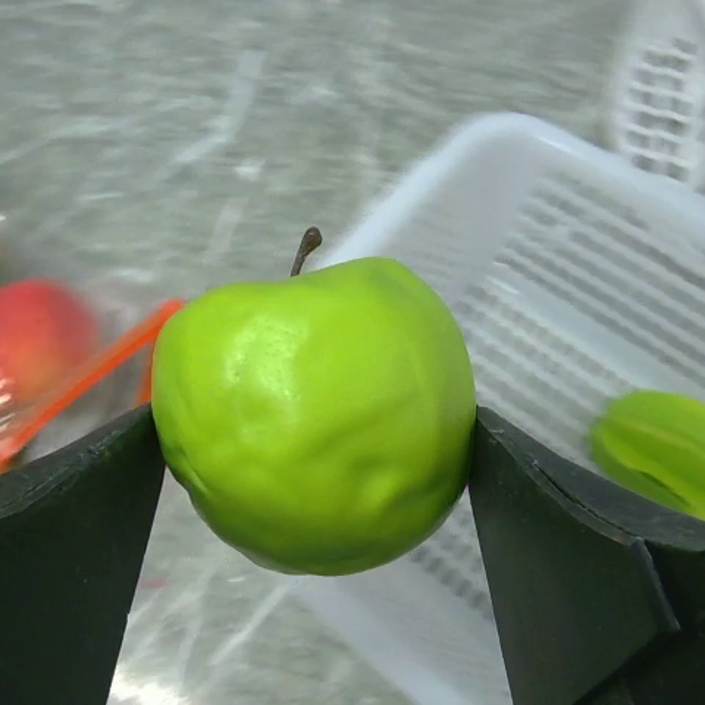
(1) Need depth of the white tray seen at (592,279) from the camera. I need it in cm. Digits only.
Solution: 35.0
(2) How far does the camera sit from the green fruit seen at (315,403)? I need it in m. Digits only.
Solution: 0.112
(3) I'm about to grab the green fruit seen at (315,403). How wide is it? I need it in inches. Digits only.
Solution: 2.8
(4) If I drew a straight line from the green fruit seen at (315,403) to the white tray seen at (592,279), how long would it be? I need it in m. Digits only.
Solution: 0.291
